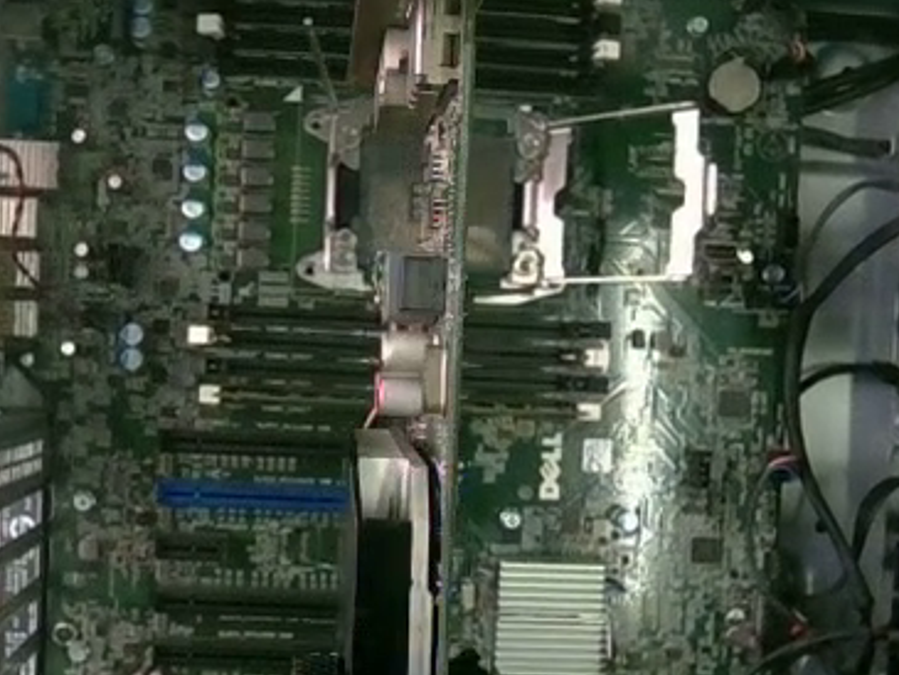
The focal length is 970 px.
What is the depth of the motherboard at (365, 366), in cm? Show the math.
Real size: about 29.0 cm
Endpoints: (27, 361), (774, 374)
Apparent size = sqrt((774 - 27)^2 + (374 - 361)^2) = 747 px
Distance = focal length * real size / apparent size = 970 * 29.0 / 747 = 37.7 cm
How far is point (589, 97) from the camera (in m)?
0.37
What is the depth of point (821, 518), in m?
0.36
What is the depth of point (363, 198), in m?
0.37
